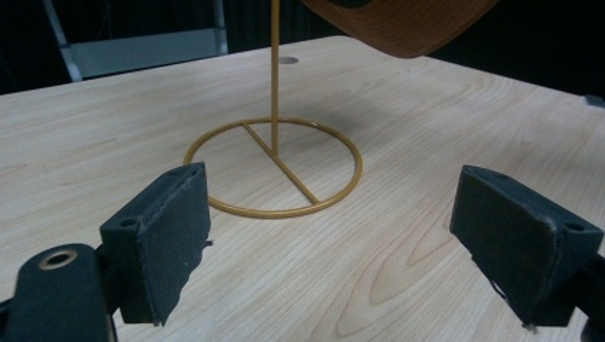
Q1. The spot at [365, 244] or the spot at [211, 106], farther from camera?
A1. The spot at [211, 106]

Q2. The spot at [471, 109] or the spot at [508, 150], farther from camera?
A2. The spot at [471, 109]

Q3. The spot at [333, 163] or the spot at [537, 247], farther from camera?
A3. The spot at [333, 163]

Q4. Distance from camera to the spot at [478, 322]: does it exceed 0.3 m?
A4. No

